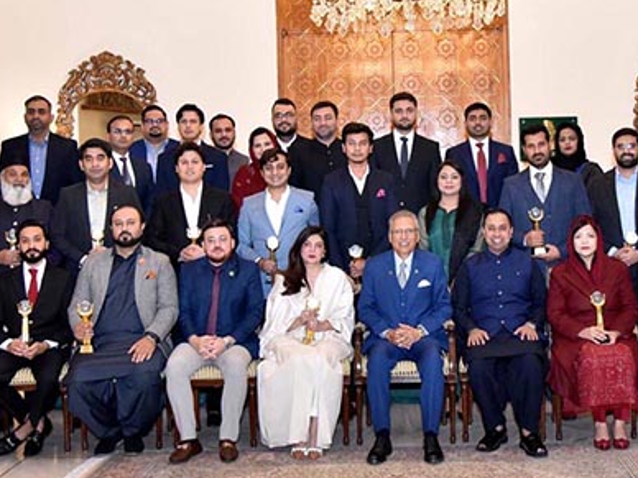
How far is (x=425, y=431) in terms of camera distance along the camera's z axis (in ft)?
17.7

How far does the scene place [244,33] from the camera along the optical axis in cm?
976

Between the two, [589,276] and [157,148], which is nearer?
[589,276]

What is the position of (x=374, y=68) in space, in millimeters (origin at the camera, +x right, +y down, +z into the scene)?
(501, -1557, 9733)

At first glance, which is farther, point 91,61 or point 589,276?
point 91,61

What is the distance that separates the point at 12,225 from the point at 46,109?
3.53 feet

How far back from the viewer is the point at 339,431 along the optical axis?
6044 mm

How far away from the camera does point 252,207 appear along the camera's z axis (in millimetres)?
6281

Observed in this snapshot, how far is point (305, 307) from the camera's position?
581cm

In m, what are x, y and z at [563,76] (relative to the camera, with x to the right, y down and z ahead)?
(2.18, -1.45, 9.42)

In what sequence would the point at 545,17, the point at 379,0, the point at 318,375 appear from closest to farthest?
the point at 318,375 < the point at 379,0 < the point at 545,17

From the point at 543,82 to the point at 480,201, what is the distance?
315 cm

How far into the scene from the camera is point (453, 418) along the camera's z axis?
5.58m

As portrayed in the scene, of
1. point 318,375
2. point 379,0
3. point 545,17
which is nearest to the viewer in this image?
point 318,375

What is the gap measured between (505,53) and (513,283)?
4.30 meters

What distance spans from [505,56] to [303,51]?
183 cm

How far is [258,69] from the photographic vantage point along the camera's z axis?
31.9 feet

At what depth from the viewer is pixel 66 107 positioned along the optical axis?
9.86 metres

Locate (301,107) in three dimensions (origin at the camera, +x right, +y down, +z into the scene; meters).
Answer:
(-0.15, -1.20, 9.78)

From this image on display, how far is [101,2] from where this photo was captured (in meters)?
9.85

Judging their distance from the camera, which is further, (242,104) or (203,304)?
(242,104)

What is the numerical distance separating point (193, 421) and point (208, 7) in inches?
205

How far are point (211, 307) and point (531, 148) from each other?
2063 mm
